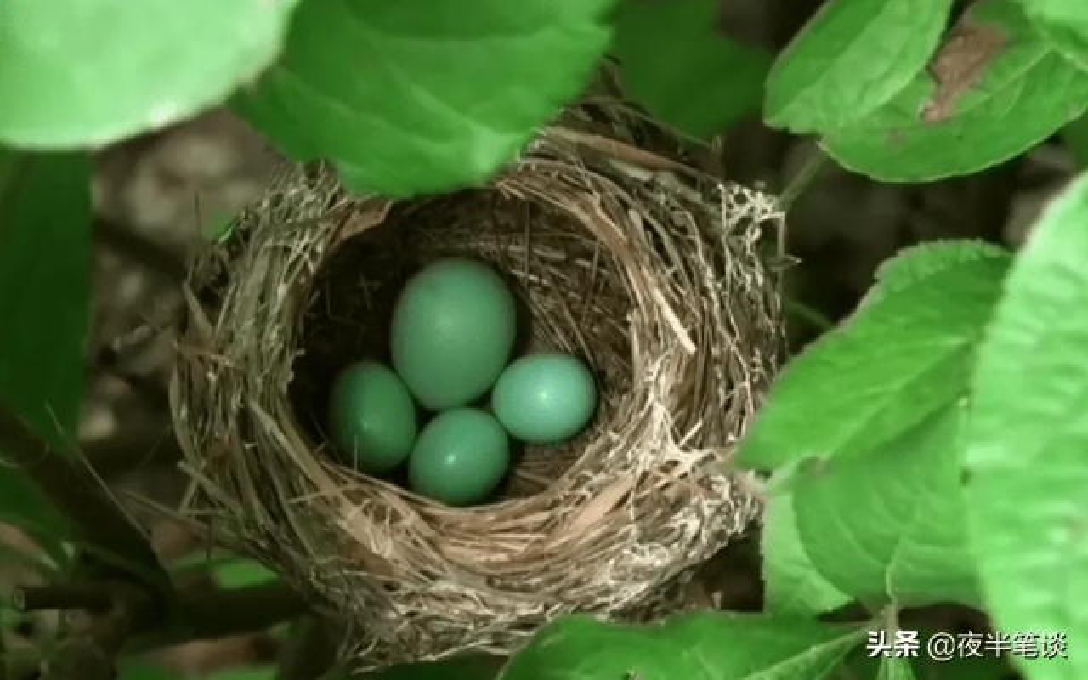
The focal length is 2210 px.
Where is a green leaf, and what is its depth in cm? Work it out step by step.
Pixel: (881, 361)
Edge pixels: (745, 466), (1007, 255)
Apparent size = √((1007 − 745)² + (466 − 255)²) = 336 px
Physical size ≈ 5.5 cm
Distance from the camera = focal length × physical size / apparent size = 2210 × 5.5 / 336 = 36.2 cm
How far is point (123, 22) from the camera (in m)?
0.28
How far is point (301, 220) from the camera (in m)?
0.47
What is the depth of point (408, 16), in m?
0.35
